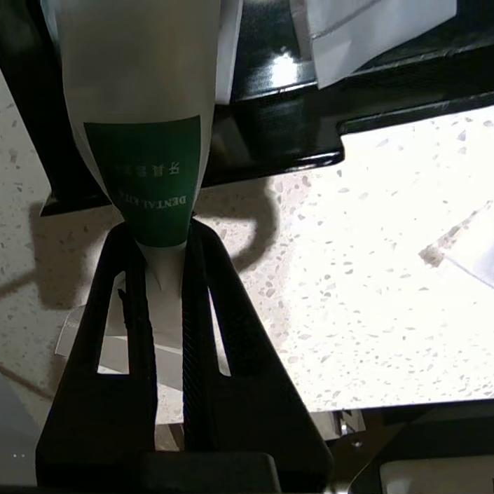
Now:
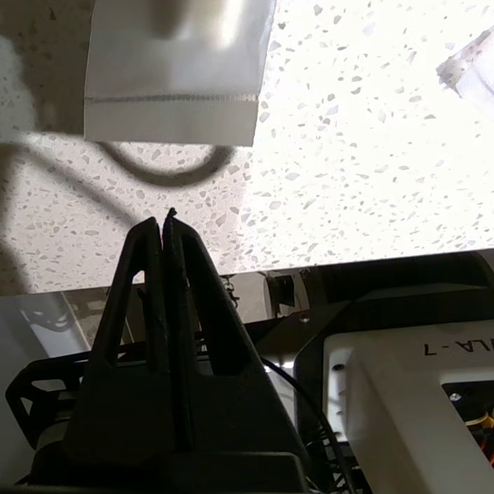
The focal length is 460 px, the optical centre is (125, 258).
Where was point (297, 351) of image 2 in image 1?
[350, 479]
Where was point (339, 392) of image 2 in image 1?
out of view
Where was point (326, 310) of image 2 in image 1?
[380, 433]
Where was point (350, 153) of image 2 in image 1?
[355, 318]
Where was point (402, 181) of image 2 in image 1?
[412, 339]
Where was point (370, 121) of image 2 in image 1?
[368, 293]
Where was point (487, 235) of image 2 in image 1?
out of view
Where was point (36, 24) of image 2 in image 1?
[74, 235]
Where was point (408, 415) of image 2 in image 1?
out of view
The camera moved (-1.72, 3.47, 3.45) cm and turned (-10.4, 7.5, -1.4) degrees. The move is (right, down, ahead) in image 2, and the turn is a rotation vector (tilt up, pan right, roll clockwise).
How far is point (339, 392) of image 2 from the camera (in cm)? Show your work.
In image 1: out of view, so can't triangulate
Depth by eye ≈ 41.3 cm
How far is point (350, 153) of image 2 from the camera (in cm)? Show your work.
In image 1: (355, 318)
Lens distortion: small
Without the rotation = (355, 318) rotated by (10.4, -7.5, 1.4) degrees = (282, 238)
Shift in y = 238 - 153 = 85 px
Pixels from centre = 238 - 258 = -20 px
Depth = (focal length * move down - pixels from centre * move ahead) / shift = (460 * 3.47 - (-20) * 3.45) / 85 = (1596.2 - (-69)) / 85 = 1665.2 / 85 = 19.6 cm
